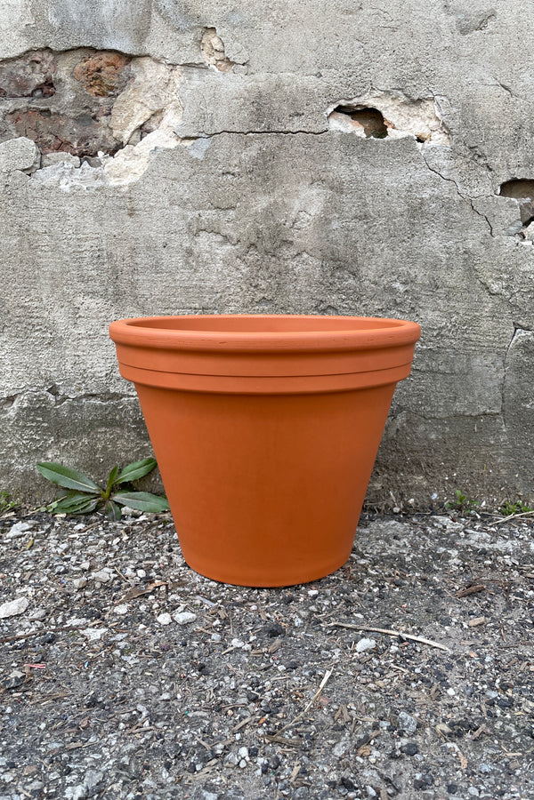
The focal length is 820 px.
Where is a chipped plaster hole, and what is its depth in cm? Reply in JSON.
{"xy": [390, 118], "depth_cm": 95.6}
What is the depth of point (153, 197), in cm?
95.7
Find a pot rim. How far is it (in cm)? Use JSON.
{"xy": [267, 338], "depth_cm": 72.5}
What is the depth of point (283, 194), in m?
0.957
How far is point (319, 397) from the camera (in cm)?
76.4
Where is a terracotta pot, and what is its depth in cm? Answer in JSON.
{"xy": [264, 432], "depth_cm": 76.8}
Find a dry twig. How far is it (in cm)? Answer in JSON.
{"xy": [390, 634], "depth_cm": 75.7}
